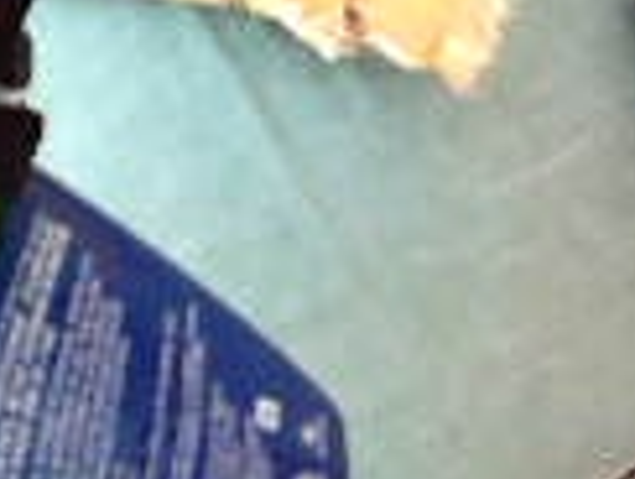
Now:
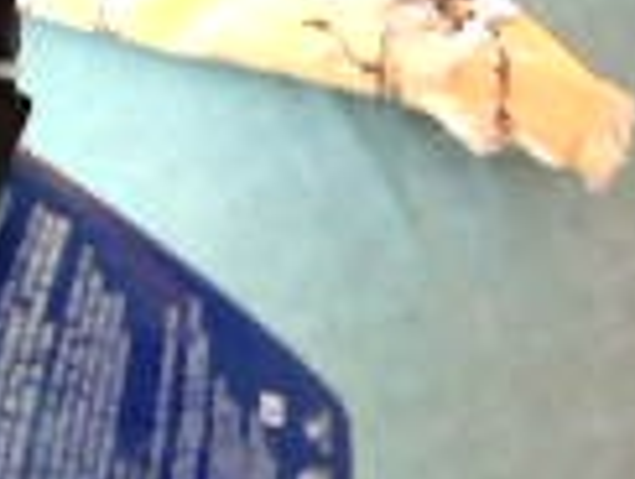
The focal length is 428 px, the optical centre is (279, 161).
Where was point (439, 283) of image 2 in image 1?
[310, 197]
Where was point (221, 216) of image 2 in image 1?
[96, 141]
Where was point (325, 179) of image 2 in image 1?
[189, 95]
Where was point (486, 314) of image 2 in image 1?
[362, 228]
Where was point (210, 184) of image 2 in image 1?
[85, 110]
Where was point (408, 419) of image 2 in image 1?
[294, 337]
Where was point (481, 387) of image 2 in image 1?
[364, 304]
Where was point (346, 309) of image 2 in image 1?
[219, 227]
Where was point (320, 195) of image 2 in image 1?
[185, 112]
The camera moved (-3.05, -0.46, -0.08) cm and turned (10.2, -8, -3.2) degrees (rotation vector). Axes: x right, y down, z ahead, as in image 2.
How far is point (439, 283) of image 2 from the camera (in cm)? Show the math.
Match in image 1: (310, 197)
Lens distortion: too large to triangulate
Depth by eye ≈ 15.6 cm
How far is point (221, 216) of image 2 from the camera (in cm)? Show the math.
Match in image 1: (96, 141)
Lens distortion: too large to triangulate
Depth by eye ≈ 19.2 cm
